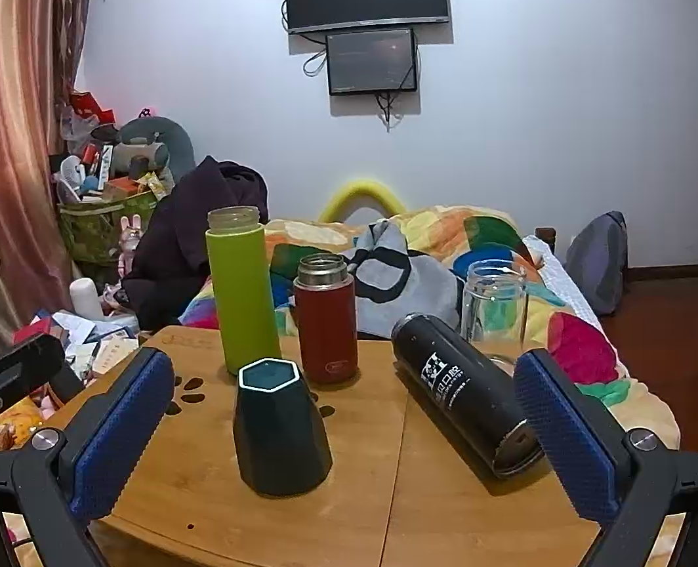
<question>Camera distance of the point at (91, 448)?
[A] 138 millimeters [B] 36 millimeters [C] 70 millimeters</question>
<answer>C</answer>
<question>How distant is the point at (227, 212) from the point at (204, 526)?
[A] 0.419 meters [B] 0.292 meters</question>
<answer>B</answer>
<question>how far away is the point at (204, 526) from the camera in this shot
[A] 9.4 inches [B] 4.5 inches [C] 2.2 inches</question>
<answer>A</answer>
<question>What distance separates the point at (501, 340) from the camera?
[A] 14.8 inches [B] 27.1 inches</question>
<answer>A</answer>
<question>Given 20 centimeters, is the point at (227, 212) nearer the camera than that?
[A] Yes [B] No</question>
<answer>B</answer>
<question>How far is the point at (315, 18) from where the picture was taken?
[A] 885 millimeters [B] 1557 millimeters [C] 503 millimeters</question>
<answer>B</answer>
